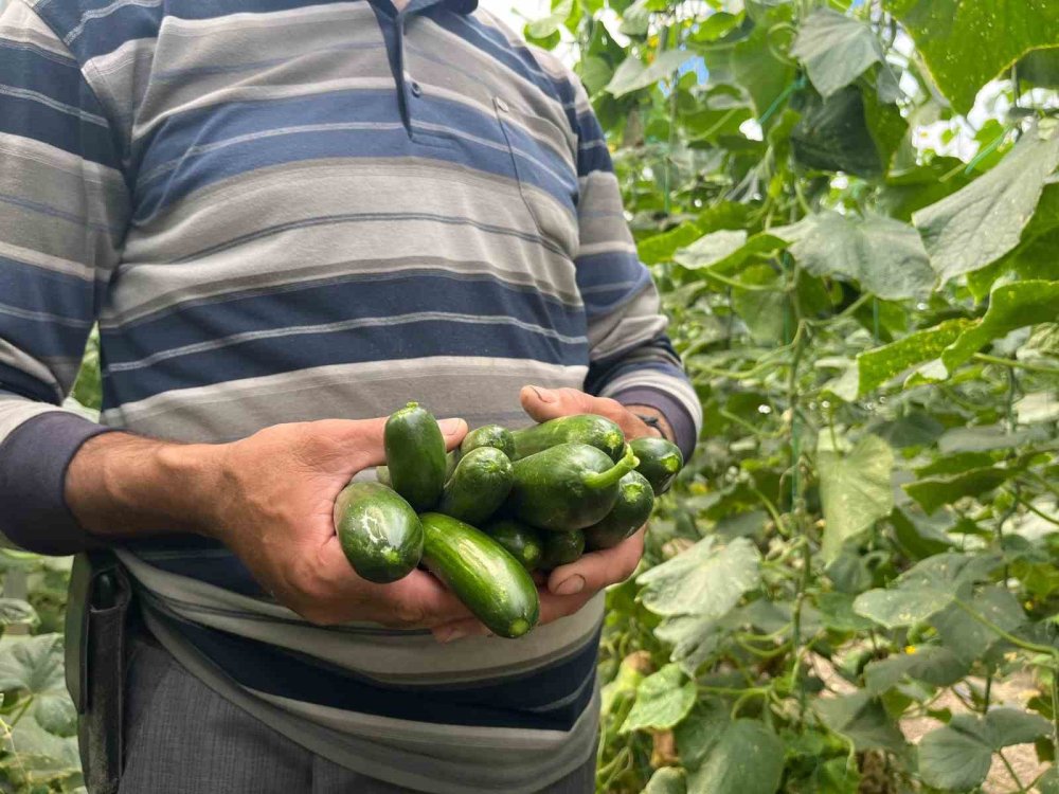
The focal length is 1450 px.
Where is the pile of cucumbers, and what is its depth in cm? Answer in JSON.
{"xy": [500, 507], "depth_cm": 101.5}
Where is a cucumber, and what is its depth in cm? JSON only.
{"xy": [567, 486], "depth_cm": 94.1}
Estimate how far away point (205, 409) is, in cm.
107.2
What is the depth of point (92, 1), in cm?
107.9
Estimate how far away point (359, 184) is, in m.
1.109
